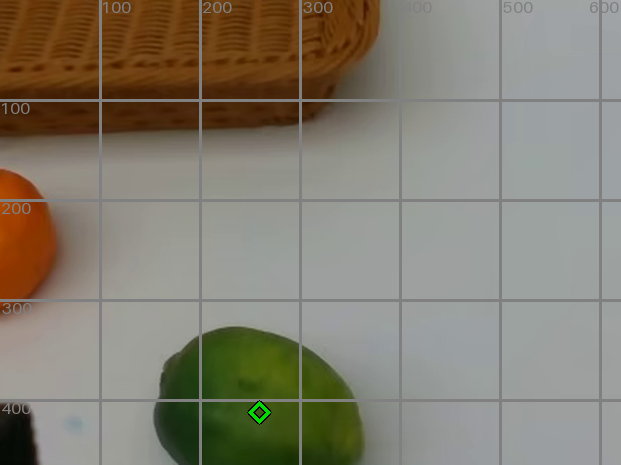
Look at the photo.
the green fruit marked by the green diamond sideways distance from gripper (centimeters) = left: 4
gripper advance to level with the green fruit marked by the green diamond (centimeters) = 20
